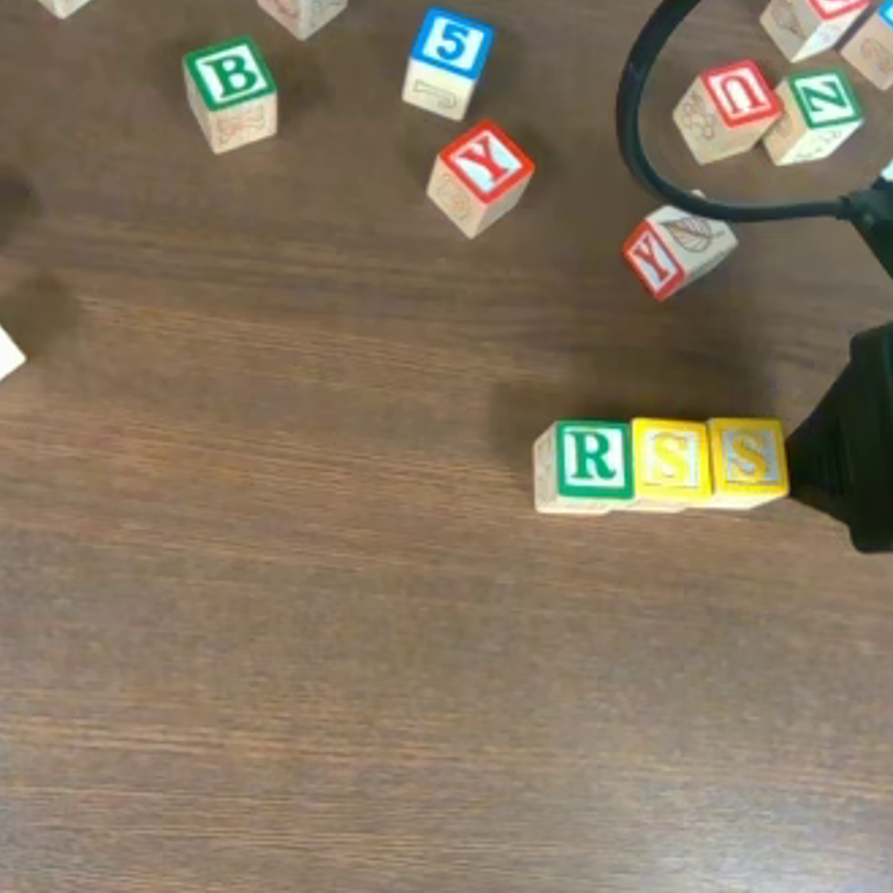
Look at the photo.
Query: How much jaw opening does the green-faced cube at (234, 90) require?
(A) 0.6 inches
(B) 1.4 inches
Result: (B) 1.4 inches
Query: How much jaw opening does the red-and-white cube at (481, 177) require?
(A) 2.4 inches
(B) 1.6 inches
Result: (B) 1.6 inches
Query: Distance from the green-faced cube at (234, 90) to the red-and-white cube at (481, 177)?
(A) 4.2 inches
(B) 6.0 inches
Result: (A) 4.2 inches
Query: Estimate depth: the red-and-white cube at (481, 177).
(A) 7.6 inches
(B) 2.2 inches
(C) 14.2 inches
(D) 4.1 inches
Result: (C) 14.2 inches
